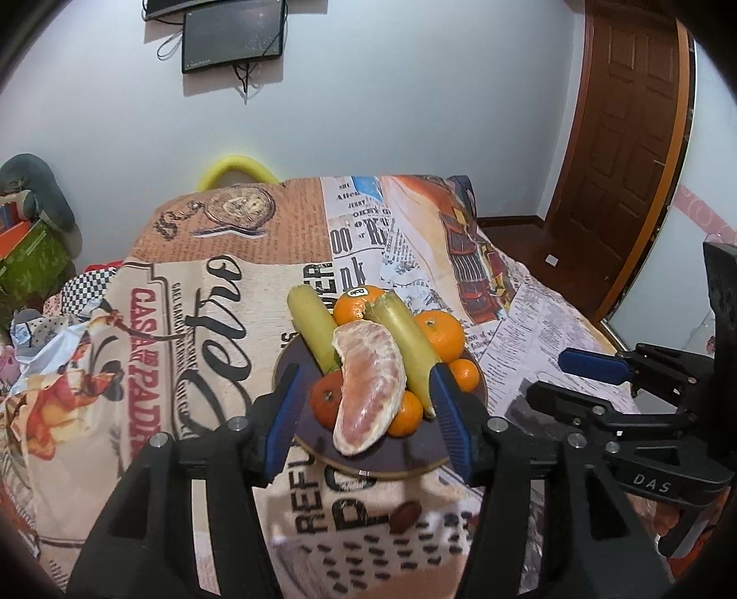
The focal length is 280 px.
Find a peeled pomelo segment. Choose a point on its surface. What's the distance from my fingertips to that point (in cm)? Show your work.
Where the fingertips would meet: pixel (368, 370), depth ~ 13.1 cm
Peeled pomelo segment: pixel (374, 379), depth ~ 18.8 cm
Forward = object depth - fingertip depth = 18.8 - 13.1 = 5.7 cm
Right of the fingertips ~ 0.4 cm
Down from the fingertips ~ 2.1 cm
Straight-line distance = sqrt(forward**2 + right**2 + down**2) = sqrt(5.7**2 + 0.4**2 + 2.1**2) = 6.1 cm
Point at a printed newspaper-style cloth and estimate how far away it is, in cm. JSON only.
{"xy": [193, 329], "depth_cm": 26.8}
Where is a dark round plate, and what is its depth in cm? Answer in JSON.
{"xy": [415, 454], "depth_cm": 18.9}
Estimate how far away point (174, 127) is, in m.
0.785
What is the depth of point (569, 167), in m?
1.480
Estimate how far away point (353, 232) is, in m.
0.435
